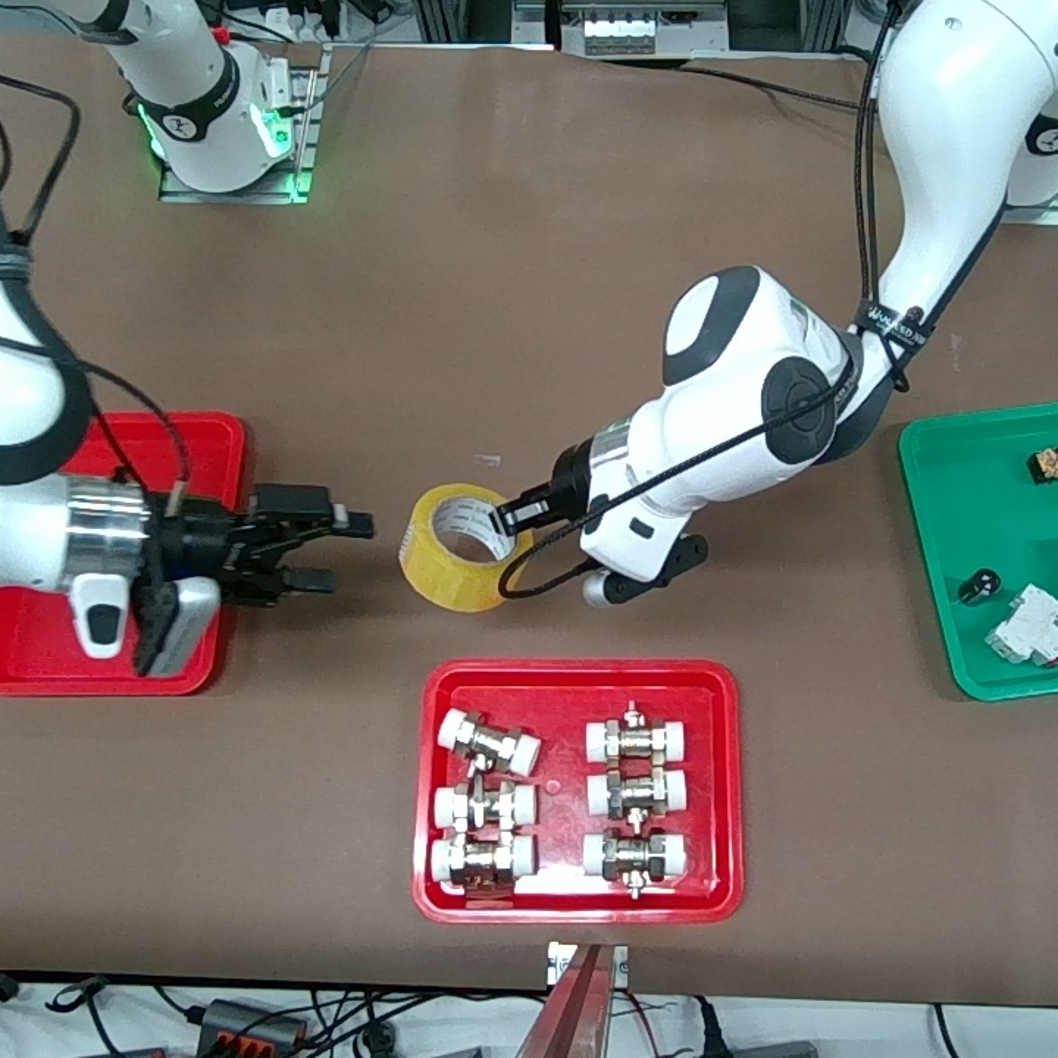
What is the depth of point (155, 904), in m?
0.986
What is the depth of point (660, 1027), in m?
0.957
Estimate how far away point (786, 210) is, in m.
1.262
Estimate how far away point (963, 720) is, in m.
1.045
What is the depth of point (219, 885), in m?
0.991
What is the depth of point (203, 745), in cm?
103.9
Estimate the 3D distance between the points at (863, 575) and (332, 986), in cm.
71.3
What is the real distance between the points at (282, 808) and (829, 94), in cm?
114.7
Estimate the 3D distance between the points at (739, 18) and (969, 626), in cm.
187.8
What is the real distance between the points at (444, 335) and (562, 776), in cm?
56.2
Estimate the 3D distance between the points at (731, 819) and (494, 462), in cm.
48.8
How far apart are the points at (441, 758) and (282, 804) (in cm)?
17.6
